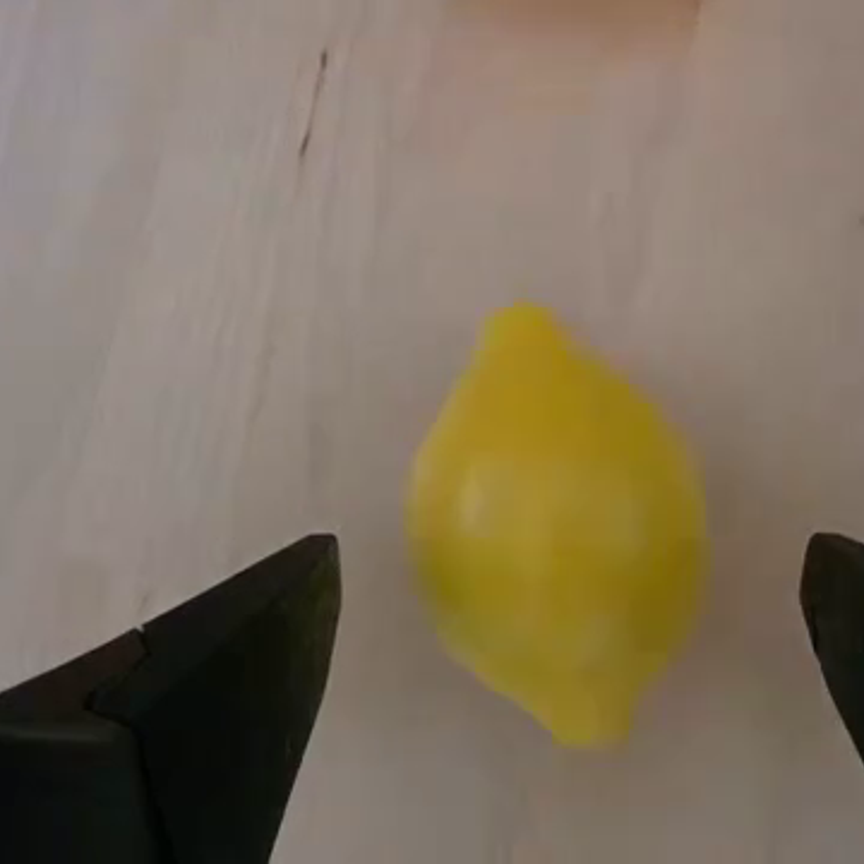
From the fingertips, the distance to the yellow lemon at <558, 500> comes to 0.015 m.
